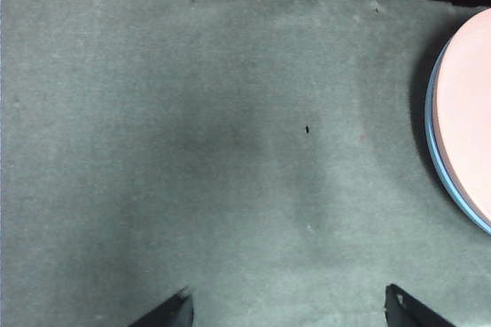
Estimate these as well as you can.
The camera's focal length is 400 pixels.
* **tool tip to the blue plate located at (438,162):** 20.5 cm
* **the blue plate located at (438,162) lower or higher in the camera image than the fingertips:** higher
